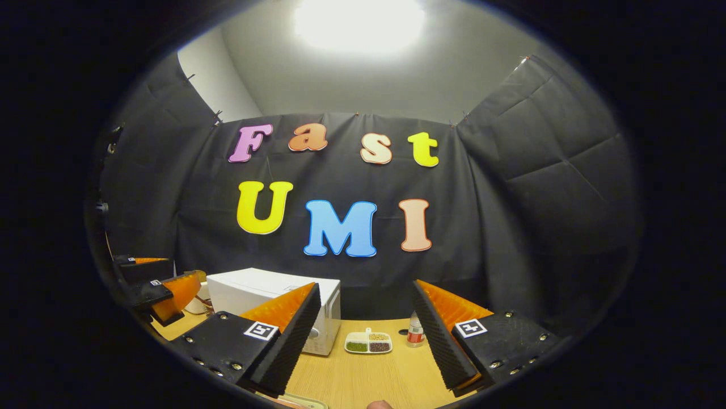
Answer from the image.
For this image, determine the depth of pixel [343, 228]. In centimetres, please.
I'd say 84.8 cm.

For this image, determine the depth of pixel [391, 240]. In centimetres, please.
I'd say 83.4 cm.

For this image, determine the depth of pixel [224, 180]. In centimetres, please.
I'd say 86.3 cm.

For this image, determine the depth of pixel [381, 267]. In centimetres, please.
I'd say 79.9 cm.

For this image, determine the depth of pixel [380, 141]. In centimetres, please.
I'd say 99.8 cm.

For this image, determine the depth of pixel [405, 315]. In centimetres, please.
I'd say 72.4 cm.

